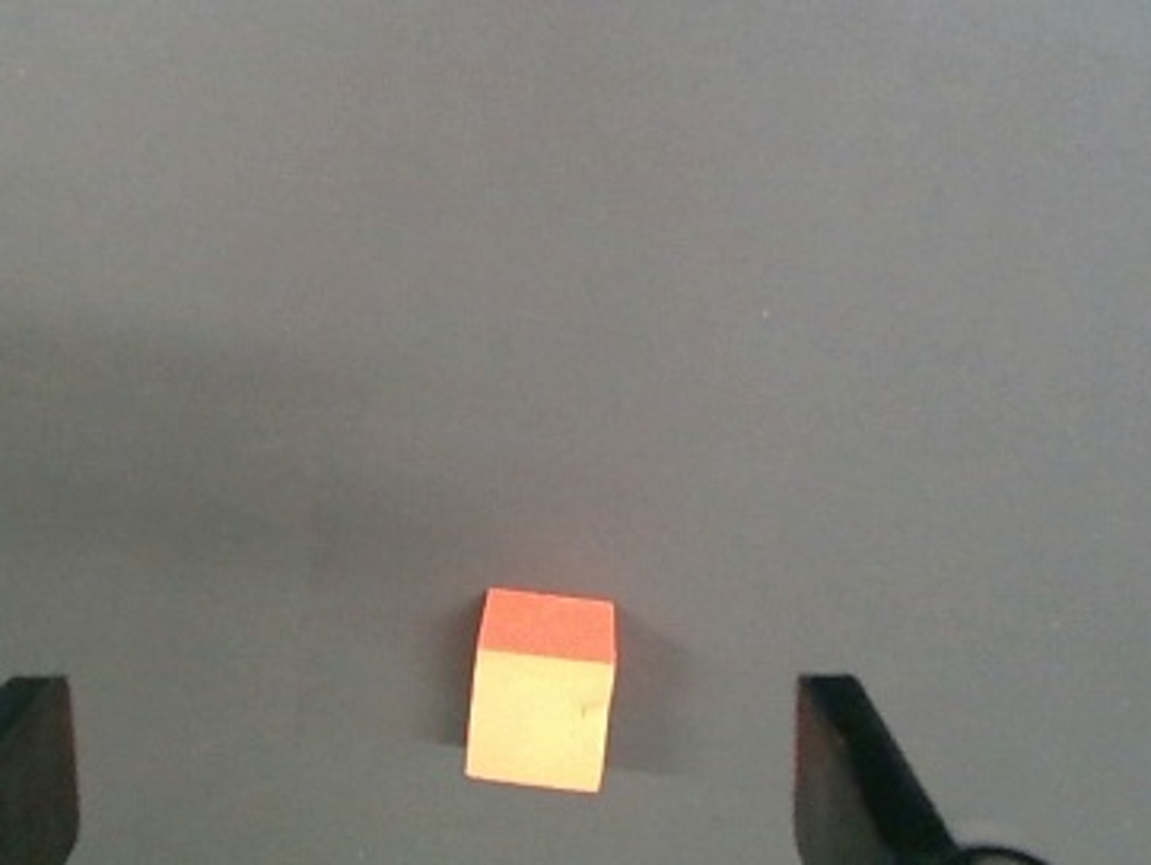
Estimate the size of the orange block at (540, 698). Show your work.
Actual span ≈ 8.2 cm
Endpoints: (531, 782), (553, 596)
Apparent span = √((553 − 531)² + (782 − 596)²) = 187 px
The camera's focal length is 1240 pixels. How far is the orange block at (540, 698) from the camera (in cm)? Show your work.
Depth = focal length × actual span / apparent span = 1240 × 8.2 / 187 = 54.4 cm
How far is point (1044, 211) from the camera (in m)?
0.536
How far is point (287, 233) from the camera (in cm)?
56.4
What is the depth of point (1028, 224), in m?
0.538
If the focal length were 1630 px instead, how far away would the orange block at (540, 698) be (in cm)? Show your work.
Depth = focal length × actual span / apparent span = 1630 × 8.2 / 187 = 71.5 cm
